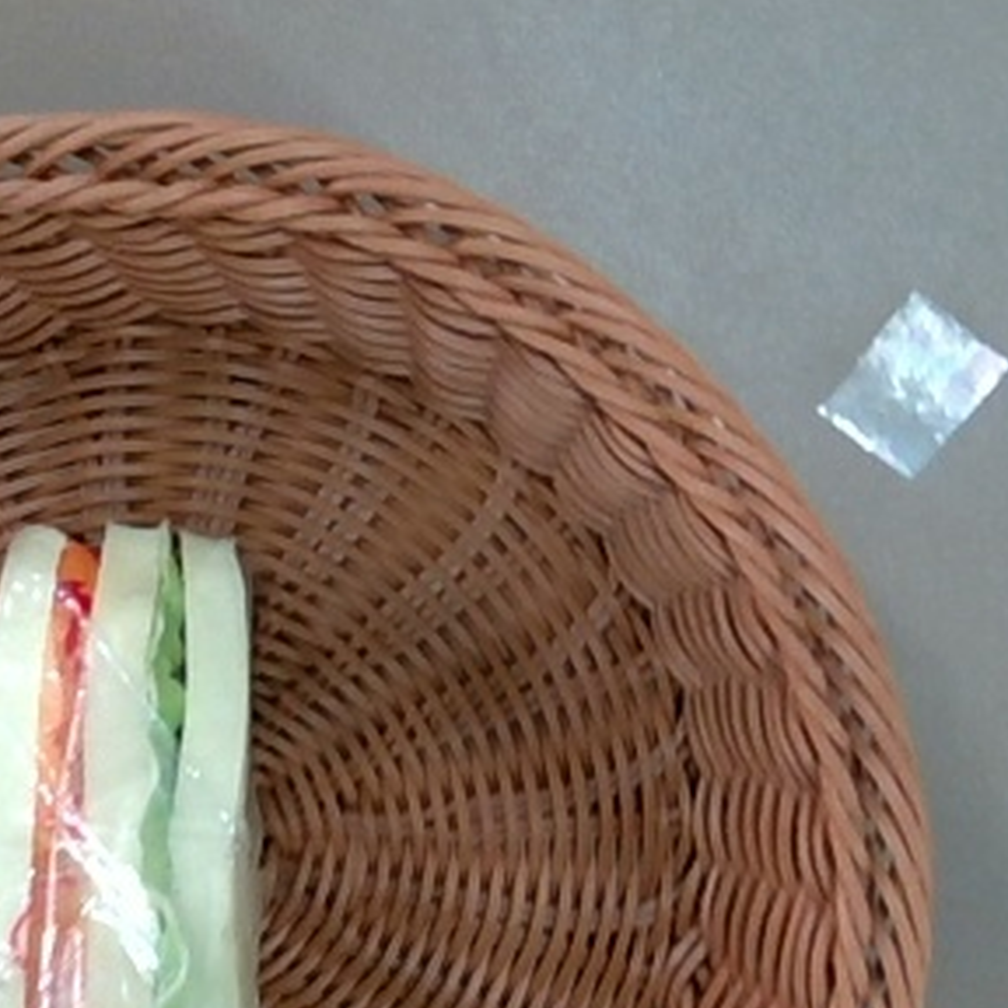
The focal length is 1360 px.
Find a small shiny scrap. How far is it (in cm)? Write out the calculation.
Position in the image: (911, 379)
Edge pixels: (866, 449), (963, 325)
Apparent size = √((963 − 866)² + (449 − 325)²) = 157 px
True size ≈ 2.9 cm
Depth = focal length × true size / apparent size = 1360 × 2.9 / 157 = 25.1 cm
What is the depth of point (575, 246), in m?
0.27
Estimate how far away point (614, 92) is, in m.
0.26
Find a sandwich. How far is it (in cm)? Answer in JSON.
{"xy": [103, 939], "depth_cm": 21.8}
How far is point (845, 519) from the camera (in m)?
0.27
